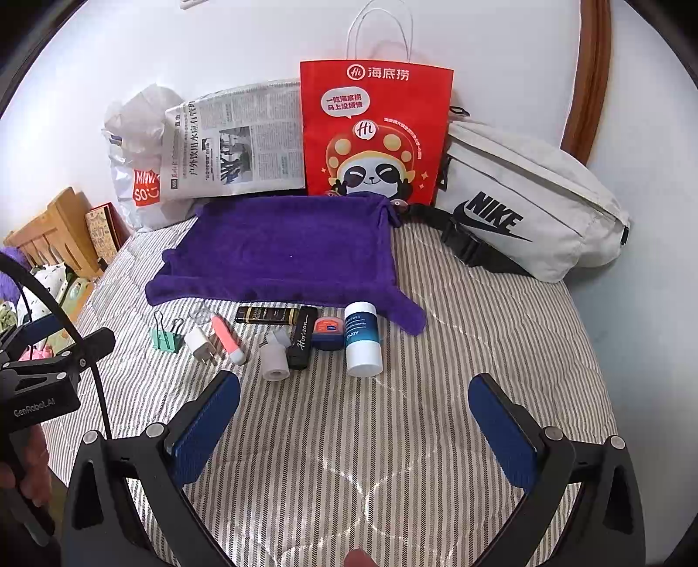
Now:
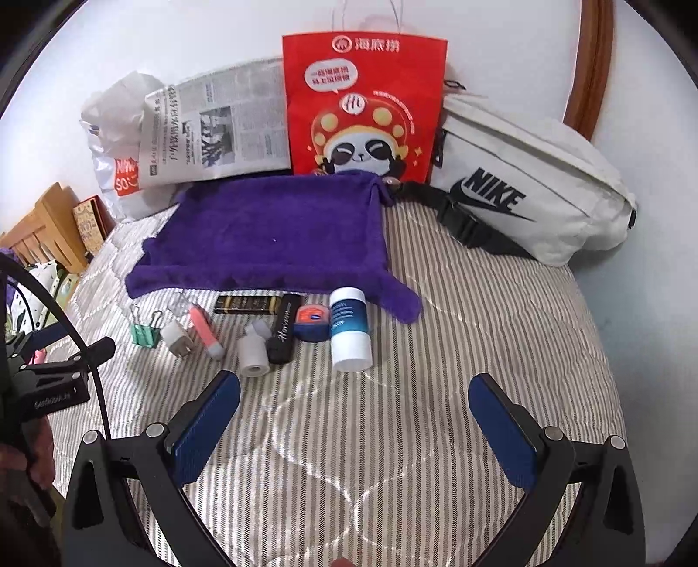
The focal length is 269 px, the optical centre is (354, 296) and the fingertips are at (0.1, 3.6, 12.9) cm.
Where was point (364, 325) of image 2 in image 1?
[375, 335]
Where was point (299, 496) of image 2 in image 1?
[315, 489]
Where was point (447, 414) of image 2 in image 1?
[449, 415]
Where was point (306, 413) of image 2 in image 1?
[322, 414]
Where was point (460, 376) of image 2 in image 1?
[461, 382]
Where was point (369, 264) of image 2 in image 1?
[379, 280]
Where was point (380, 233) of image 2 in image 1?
[389, 252]
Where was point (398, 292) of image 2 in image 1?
[406, 306]
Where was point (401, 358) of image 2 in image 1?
[408, 366]
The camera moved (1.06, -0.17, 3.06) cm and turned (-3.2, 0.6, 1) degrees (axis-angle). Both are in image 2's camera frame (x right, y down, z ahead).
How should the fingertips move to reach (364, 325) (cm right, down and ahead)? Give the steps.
Match in image 1: (375, 335)
Lens distortion: small
Without the rotation = (375, 335) rotated by (3.2, -0.6, -1) degrees = (373, 319)
Parallax in x = 373 - 364 = 9 px, too small to triangulate
Estimated depth ≈ 24.2 cm
Right of the camera = (x - centre x) * depth / focal length = (364 - 354) * 24.2 / 269 = 0.9 cm
Down from the camera = (y - centre y) * depth / focal length = (325 - 296) * 24.2 / 269 = 2.6 cm
From the fingertips = (right, down, depth) - fingertips = (0.9, 2.6, 24.2) - (0.1, 3.6, 12.9) = (0.8, -1.0, 11.3) cm
Is that point where the fingertips would close? no
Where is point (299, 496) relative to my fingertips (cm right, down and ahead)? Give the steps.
Match in image 1: (315, 489)
Lens distortion: too large to triangulate
Estimated depth ≈ 17.2 cm
Right of the camera ≈ -4.5 cm
Down from the camera ≈ 16.4 cm
From the fingertips = (right, down, depth) - fingertips = (-4.5, 16.4, 17.2) - (0.1, 3.6, 12.9) = (-4.6, 12.8, 4.3) cm
Is that point where the fingertips would close? no
